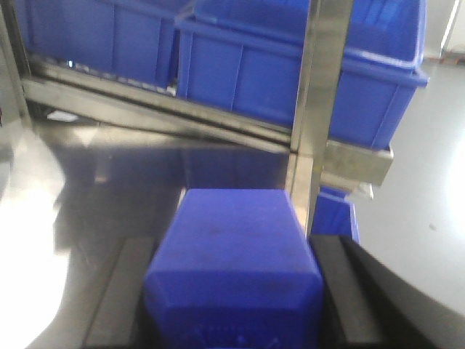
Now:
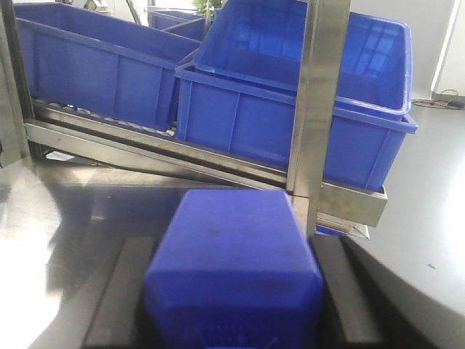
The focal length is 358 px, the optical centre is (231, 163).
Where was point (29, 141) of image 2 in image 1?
[27, 99]
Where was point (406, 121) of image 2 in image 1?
[417, 74]
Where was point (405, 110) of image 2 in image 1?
[417, 63]
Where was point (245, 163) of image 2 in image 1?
[248, 122]
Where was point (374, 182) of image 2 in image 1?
[381, 139]
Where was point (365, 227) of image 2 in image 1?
[370, 186]
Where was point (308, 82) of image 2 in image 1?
[315, 35]
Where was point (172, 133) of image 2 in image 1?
[173, 91]
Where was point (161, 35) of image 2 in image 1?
out of view
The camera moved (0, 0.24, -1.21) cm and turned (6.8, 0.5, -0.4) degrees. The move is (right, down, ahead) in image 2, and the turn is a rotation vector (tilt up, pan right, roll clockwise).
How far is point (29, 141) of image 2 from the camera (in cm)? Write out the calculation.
Match in image 1: (27, 99)
Lens distortion: small
Corrected for the turn = (27, 99) rotated by (-6.8, -0.5, 0.4) degrees = (26, 141)
Parallax in x = 26 - 29 = -3 px, too small to triangulate
Depth by eye ≈ 77.2 cm
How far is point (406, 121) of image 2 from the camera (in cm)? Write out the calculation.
Match in image 1: (417, 74)
Lens distortion: small
Corrected for the turn = (417, 74) rotated by (-6.8, -0.5, 0.4) degrees = (410, 120)
Parallax in x = 410 - 406 = 4 px, too small to triangulate
Depth by eye ≈ 66.9 cm
